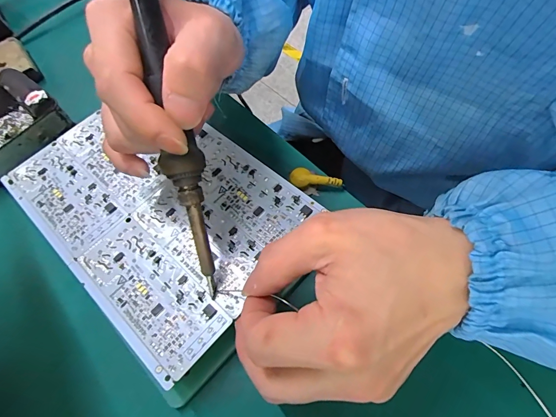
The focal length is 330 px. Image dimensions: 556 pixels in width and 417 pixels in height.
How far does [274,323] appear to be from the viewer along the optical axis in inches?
5.59

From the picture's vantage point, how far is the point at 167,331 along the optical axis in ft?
0.623

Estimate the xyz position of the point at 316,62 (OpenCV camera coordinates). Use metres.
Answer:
(0.030, -0.111, 0.254)

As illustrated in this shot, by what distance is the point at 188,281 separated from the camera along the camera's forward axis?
20.2 centimetres

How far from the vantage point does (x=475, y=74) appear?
8.01 inches

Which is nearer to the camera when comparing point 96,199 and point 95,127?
point 96,199

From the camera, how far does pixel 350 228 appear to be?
149 mm

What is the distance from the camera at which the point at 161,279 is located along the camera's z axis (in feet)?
0.674

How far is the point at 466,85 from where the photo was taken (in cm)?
21.2

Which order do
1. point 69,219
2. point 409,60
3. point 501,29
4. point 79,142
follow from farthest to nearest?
1. point 79,142
2. point 69,219
3. point 409,60
4. point 501,29

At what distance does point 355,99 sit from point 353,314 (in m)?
0.178

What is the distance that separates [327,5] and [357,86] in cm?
5.6

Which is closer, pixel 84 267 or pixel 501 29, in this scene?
pixel 501 29

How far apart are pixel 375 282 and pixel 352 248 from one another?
0.057ft

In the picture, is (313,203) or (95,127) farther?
(95,127)

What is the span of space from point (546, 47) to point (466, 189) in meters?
0.085

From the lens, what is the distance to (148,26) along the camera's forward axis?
0.507 ft

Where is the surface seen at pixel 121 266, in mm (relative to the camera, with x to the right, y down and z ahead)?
(-98, 37, 212)

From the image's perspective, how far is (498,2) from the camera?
0.165 metres

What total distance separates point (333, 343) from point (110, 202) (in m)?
0.186

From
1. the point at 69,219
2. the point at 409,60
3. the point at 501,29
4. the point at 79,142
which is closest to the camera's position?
the point at 501,29

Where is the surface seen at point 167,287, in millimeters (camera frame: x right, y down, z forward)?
(-66, 48, 203)

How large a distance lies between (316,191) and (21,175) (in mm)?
223
